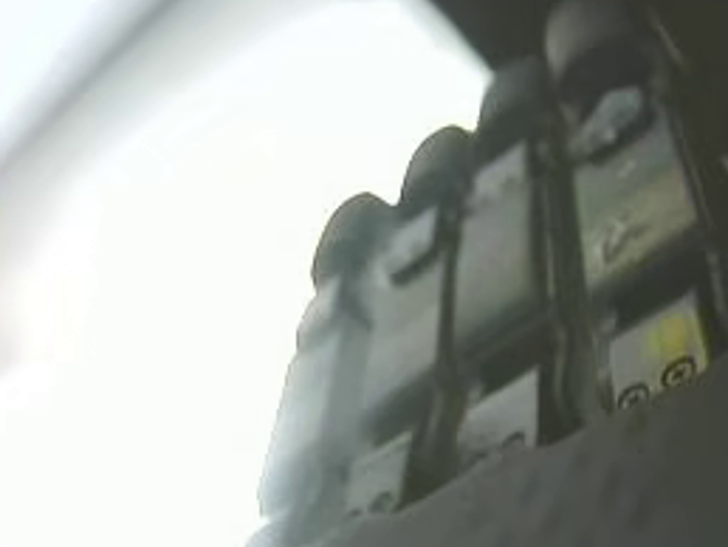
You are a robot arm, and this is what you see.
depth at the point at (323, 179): 51.7 cm
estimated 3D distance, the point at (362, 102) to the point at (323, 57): 3.2 cm
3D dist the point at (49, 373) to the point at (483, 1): 31.5 cm
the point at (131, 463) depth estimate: 50.2 cm
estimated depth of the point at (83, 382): 50.0 cm
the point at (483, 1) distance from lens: 53.5 cm
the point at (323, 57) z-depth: 51.9 cm
